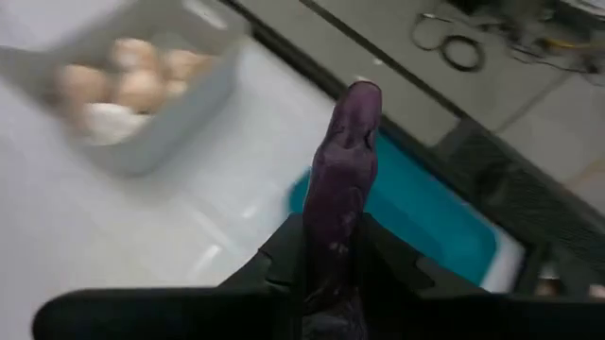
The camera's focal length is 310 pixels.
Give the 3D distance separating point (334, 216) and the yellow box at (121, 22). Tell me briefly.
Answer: I don't see the yellow box anywhere in the frame.
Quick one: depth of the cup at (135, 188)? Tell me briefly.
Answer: I can't spot any cup.
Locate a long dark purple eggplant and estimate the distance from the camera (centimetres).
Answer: (342, 179), 9.2 centimetres
